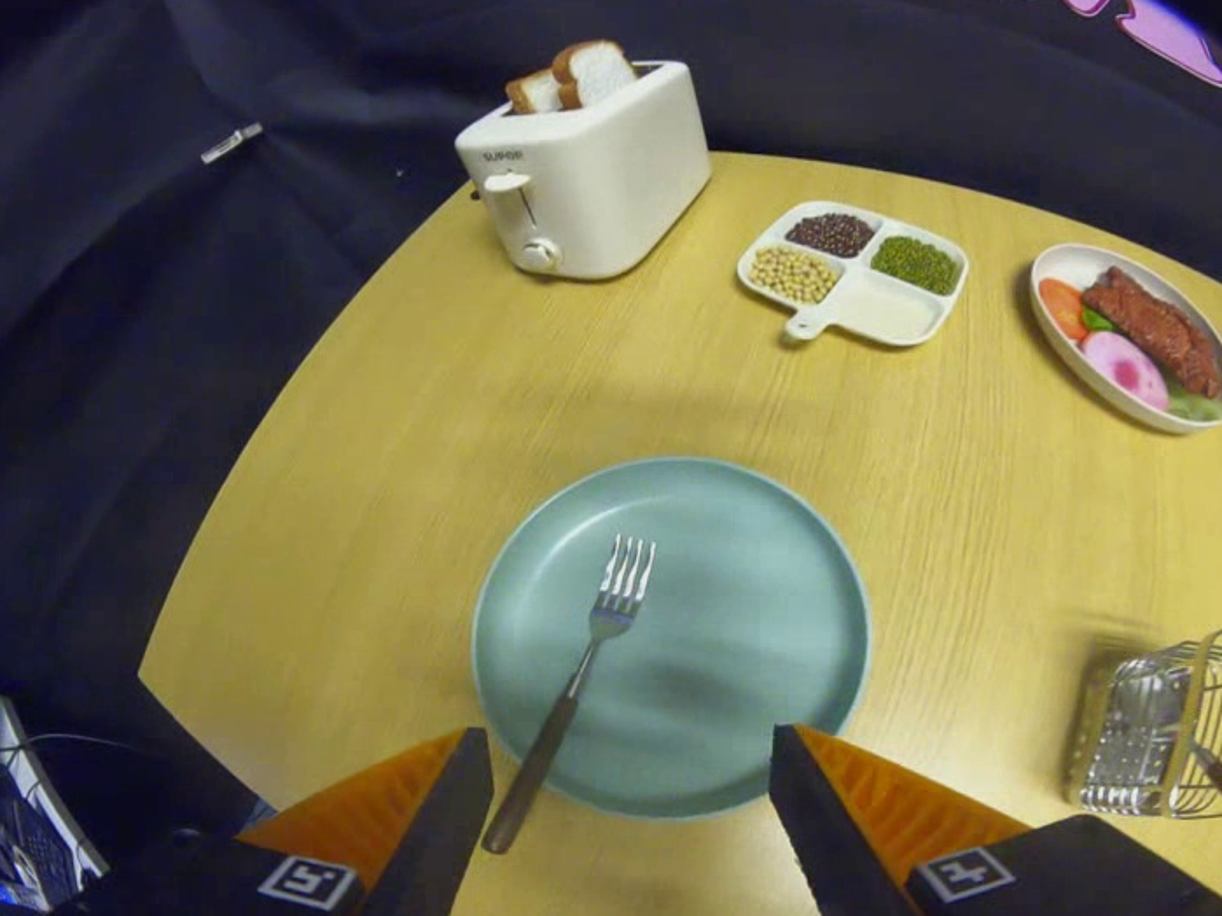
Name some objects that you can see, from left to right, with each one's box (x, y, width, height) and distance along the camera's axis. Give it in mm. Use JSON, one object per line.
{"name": "white toaster", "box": [455, 61, 255, 219], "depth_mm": 342}
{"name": "teal plate", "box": [472, 458, 399, 360], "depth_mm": 290}
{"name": "fork", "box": [483, 535, 173, 318], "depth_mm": 308}
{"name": "white divided tray", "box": [738, 201, 232, 145], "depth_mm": 363}

